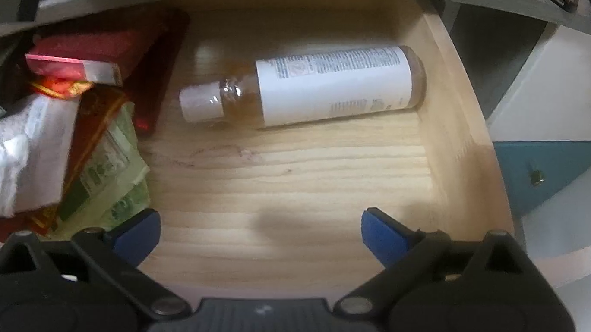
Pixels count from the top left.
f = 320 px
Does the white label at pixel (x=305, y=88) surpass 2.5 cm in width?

yes

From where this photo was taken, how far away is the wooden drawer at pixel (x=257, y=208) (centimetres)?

Around 21.0 cm.

